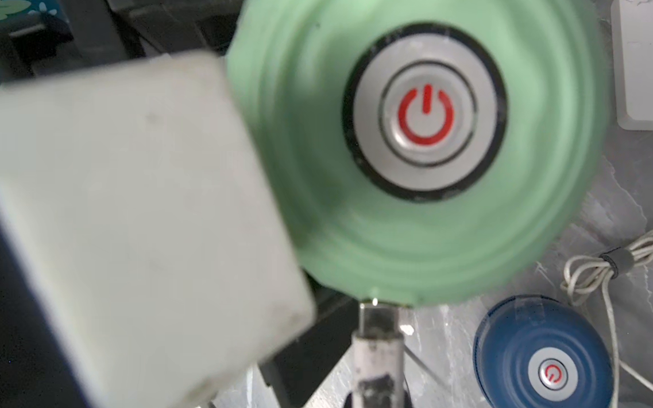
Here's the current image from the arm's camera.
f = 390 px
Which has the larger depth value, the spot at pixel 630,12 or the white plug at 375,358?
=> the spot at pixel 630,12
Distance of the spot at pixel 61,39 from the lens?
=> roughly 10.2 centimetres
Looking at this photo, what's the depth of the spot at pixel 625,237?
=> roughly 33.4 centimetres
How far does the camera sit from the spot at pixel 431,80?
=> roughly 6.5 centimetres
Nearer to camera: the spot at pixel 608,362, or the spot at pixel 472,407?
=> the spot at pixel 608,362
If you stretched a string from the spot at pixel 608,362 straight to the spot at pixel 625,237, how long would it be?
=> roughly 15.3 centimetres
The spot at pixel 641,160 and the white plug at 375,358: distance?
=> roughly 40.7 centimetres
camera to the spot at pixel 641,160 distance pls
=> roughly 34.2 centimetres
